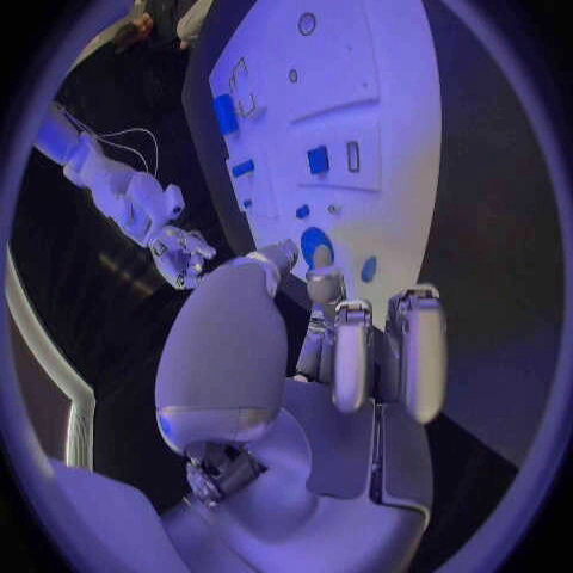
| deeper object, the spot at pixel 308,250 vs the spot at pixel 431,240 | the spot at pixel 308,250 |
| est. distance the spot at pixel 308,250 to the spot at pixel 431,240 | 0.166 metres |
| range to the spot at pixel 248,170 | 0.245 metres |
